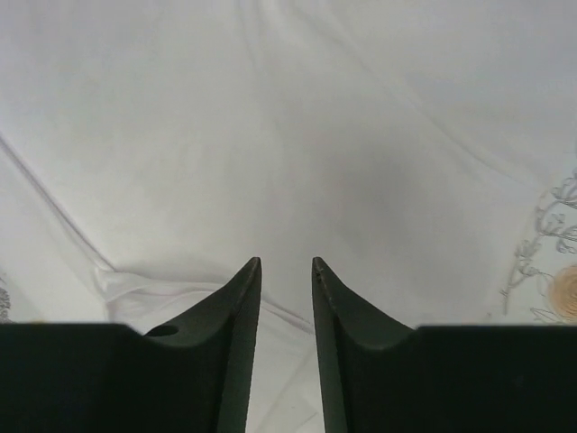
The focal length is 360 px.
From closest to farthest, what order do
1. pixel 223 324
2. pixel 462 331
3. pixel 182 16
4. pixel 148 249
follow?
1. pixel 462 331
2. pixel 223 324
3. pixel 182 16
4. pixel 148 249

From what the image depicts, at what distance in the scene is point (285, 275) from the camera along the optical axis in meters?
0.262

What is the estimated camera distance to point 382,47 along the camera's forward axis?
0.221 metres

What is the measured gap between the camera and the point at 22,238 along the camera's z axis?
0.311m

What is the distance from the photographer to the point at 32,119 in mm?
287

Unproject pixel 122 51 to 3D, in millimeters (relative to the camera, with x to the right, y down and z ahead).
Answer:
(-124, -125, 260)

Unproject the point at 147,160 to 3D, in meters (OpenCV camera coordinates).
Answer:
(-0.108, -0.046, 0.270)

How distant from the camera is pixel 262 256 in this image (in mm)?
263

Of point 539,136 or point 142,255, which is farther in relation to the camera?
point 142,255

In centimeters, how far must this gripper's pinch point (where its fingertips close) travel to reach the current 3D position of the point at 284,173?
11.3

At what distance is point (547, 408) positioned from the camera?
2.9cm

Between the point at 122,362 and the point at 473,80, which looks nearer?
the point at 122,362

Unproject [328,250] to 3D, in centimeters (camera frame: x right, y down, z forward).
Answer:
(2.8, 2.1, 25.2)

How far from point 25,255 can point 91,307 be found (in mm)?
77

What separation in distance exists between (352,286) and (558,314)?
0.434 ft

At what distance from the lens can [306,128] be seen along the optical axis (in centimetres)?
24.0

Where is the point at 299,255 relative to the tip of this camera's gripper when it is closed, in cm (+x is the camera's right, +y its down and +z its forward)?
(0.9, 0.6, 10.8)

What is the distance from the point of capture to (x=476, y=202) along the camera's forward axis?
0.738 ft

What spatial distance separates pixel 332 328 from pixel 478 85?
0.656 ft

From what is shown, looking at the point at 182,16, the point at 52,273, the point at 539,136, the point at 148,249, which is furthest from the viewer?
the point at 52,273

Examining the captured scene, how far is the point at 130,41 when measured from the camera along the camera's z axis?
25.7cm

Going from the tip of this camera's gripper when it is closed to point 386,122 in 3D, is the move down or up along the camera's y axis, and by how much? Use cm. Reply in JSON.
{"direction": "up", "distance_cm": 8.3}

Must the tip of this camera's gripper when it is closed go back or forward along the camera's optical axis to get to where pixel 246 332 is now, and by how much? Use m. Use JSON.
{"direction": "back", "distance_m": 0.049}

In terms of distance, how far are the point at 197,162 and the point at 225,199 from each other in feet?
0.113

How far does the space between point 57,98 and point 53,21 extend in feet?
0.186

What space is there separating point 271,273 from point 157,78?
0.166 metres

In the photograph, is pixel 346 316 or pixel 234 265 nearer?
pixel 346 316
